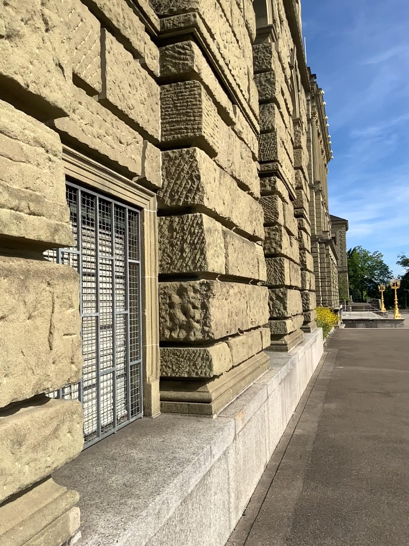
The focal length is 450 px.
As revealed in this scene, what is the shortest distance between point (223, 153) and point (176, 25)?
3.68 ft

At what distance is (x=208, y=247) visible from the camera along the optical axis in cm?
353

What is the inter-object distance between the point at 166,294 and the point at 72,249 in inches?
33.4

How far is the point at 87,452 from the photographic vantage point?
8.22 ft

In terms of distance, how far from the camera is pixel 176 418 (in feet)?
10.4

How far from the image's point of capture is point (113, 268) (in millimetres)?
3197

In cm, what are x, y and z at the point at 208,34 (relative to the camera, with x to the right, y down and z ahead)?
(4, -202, 395)

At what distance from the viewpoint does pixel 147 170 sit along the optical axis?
333cm

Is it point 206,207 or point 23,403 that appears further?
point 206,207

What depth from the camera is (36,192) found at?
61.1 inches

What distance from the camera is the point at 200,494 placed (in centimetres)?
252

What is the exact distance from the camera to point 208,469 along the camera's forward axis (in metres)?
2.62

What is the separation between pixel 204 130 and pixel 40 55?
7.29 feet

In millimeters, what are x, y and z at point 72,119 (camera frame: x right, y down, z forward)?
(-677, -760, 2346)

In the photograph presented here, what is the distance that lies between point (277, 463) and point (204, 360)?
152 centimetres

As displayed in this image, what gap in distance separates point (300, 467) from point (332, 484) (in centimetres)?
42

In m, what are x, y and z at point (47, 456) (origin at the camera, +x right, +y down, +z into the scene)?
(-0.50, 0.61, 1.46)

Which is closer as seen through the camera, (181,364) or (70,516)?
(70,516)

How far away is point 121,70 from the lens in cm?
296

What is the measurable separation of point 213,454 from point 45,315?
62.3 inches

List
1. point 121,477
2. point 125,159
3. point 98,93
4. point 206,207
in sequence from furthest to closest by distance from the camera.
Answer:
1. point 206,207
2. point 125,159
3. point 98,93
4. point 121,477

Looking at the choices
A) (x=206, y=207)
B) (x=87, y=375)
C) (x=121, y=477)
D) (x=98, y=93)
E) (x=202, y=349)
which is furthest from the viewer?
(x=206, y=207)
